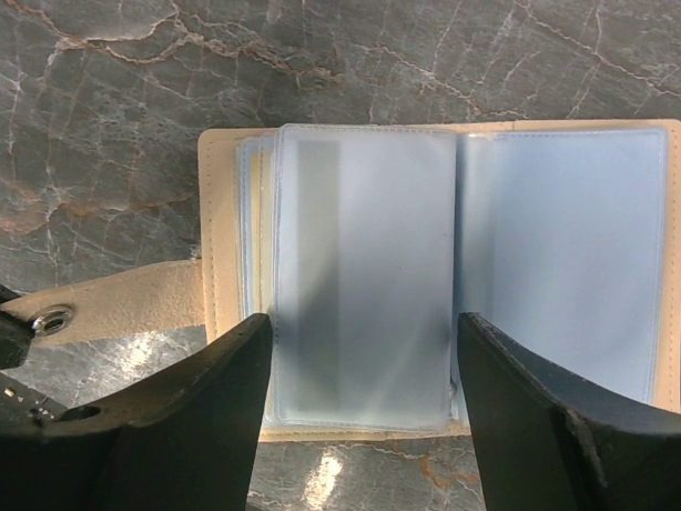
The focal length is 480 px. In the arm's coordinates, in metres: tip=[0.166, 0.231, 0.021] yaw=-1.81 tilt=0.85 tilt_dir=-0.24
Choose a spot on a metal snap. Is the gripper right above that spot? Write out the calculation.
Metal snap: pixel (52, 322)
Where the gripper would land: (365, 323)
Error right in the picture ≈ -0.078 m
Error up in the picture ≈ 0.005 m
Picture right, in the arm's axes = (cos(yaw), sin(yaw)) = (cos(-1.81), sin(-1.81)) = (-0.237, -0.972)
Picture up, in the arm's axes = (-sin(yaw), cos(yaw)) = (0.972, -0.237)
Move = error right · picture right + error up · picture up = -0.078 · (-0.237, -0.972) + 0.005 · (0.972, -0.237) = (0.023, 0.075) m
Target = tip + move = (0.166, 0.231) + (0.023, 0.075) = (0.189, 0.306) m
Distance to move = √(0.023² + 0.075²) = 0.078 m
Lined up (within 0.02 m)? 0.078 ≥ 0.02, so no
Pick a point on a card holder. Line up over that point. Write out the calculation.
Card holder: pixel (445, 267)
Where the gripper would land: (365, 323)
Error right in the picture ≈ 0.025 m
Error up in the picture ≈ 0.017 m
Picture right, in the arm's axes = (cos(yaw), sin(yaw)) = (cos(-1.81), sin(-1.81)) = (-0.237, -0.972)
Picture up, in the arm's axes = (-sin(yaw), cos(yaw)) = (0.972, -0.237)
Move = error right · picture right + error up · picture up = 0.025 · (-0.237, -0.972) + 0.017 · (0.972, -0.237) = (0.011, -0.028) m
Target = tip + move = (0.166, 0.231) + (0.011, -0.028) = (0.177, 0.203) m
Distance to move = √(0.011² + (-0.028)²) = 0.030 m
Already lined up (within 0.02 m)? 0.030 ≥ 0.02, so no
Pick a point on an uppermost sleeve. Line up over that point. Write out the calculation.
Uppermost sleeve: pixel (361, 244)
Where the gripper would land: (365, 323)
Error right in the picture ≈ -0.002 m
Error up in the picture ≈ 0.024 m
Picture right, in the arm's axes = (cos(yaw), sin(yaw)) = (cos(-1.81), sin(-1.81)) = (-0.237, -0.972)
Picture up, in the arm's axes = (-sin(yaw), cos(yaw)) = (0.972, -0.237)
Move = error right · picture right + error up · picture up = -0.002 · (-0.237, -0.972) + 0.024 · (0.972, -0.237) = (0.024, -0.004) m
Target = tip + move = (0.166, 0.231) + (0.024, -0.004) = (0.190, 0.227) m
Distance to move = √(0.024² + (-0.004)²) = 0.024 m
Already lined up (within 0.02 m)? 0.024 ≥ 0.02, so no
